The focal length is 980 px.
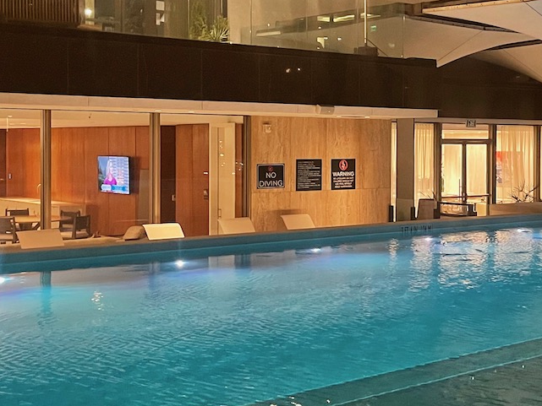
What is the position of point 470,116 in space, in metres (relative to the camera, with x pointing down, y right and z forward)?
(-1.89, 4.36, 21.09)

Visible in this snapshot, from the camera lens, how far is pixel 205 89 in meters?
15.6

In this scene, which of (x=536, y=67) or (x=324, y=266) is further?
(x=536, y=67)

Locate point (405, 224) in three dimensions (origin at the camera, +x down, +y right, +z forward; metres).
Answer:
(0.38, 2.33, 16.86)

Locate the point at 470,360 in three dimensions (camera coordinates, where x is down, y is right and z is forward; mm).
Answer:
(1145, 1440, 6997)

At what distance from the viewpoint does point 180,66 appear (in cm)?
1532

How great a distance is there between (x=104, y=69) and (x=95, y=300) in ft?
16.7

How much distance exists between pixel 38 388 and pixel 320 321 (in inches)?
117

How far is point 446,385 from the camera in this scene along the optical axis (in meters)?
6.31

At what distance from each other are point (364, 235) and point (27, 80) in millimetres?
5918

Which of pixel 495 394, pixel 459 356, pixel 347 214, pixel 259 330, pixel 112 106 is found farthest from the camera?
pixel 347 214

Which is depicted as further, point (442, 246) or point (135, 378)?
point (442, 246)

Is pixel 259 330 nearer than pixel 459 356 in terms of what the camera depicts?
No

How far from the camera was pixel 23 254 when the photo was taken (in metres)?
12.8

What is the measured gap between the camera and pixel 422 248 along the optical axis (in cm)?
1476

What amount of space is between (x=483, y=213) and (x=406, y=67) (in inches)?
218

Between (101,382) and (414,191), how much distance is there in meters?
13.8

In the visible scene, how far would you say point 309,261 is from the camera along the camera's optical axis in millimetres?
13428

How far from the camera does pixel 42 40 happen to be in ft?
45.9

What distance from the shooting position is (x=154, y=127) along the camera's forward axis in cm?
1629

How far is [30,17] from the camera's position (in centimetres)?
1395

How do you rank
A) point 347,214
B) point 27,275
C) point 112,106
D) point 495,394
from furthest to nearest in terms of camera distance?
point 347,214 > point 112,106 > point 27,275 > point 495,394

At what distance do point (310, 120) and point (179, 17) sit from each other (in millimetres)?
3824
